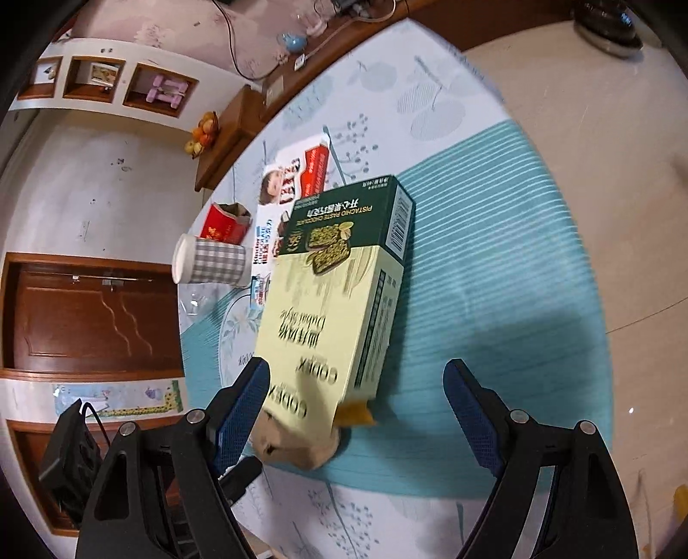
Does the camera see the red carton at (224, 226) from a shorter distance than the surface at (428, 394)? Yes or no?
no
what is distance of the yellow-green Codex chocolate box at (327, 310) to the camera
Round it.
It's 0.16 meters away.
Not the pixel distance, the real one: how far is the yellow-green Codex chocolate box at (327, 310) from the red carton at (224, 226)? Round it.
The distance is about 0.23 meters.
